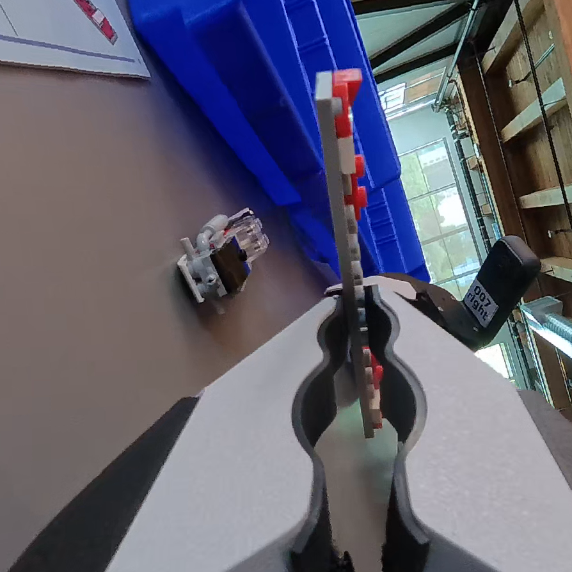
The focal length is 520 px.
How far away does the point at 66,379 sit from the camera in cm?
13.1

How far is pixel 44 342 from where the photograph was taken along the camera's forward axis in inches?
5.10

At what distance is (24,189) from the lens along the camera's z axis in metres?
0.15

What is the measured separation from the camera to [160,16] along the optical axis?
257 mm

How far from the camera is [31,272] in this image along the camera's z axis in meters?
0.14

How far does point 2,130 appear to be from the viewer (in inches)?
5.83

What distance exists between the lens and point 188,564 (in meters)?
0.07

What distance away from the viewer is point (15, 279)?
0.13m

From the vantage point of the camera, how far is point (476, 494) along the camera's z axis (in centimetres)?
6.9
